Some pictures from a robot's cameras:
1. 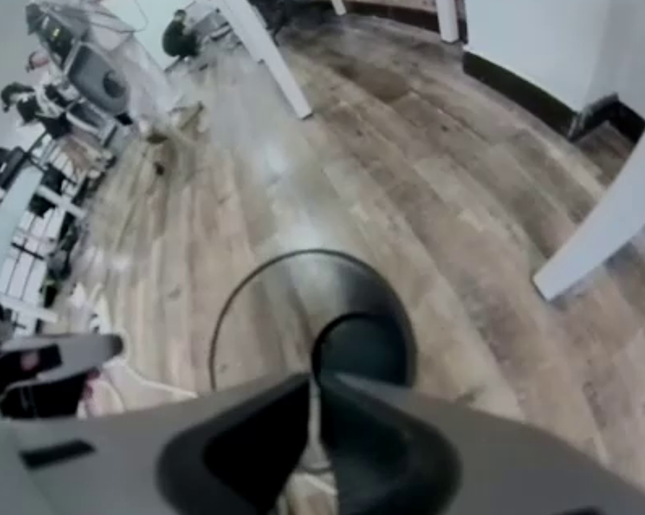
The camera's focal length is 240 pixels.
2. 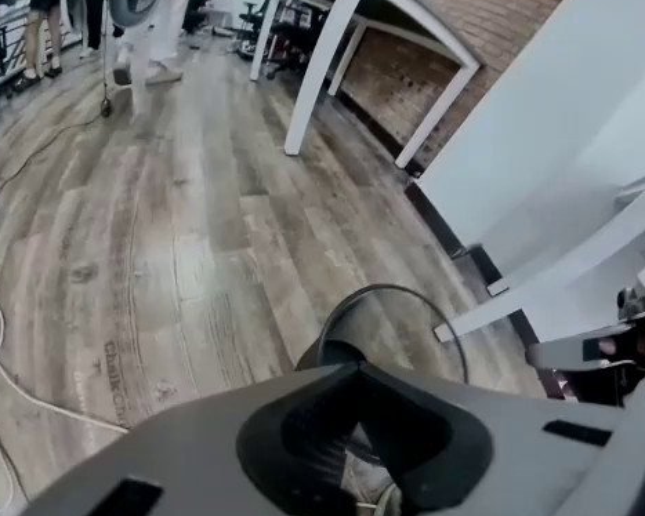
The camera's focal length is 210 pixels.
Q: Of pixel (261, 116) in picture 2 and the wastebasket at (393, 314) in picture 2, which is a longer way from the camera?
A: pixel (261, 116) in picture 2
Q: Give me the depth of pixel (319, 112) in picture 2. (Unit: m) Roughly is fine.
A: 1.29 m
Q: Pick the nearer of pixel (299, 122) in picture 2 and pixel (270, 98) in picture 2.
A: pixel (299, 122) in picture 2
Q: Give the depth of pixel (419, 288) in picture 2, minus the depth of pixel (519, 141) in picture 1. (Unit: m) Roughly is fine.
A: 0.18 m
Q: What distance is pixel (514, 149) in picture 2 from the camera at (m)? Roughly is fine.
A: 0.52 m
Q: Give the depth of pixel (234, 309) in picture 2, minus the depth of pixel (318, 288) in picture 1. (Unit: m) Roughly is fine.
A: -0.09 m
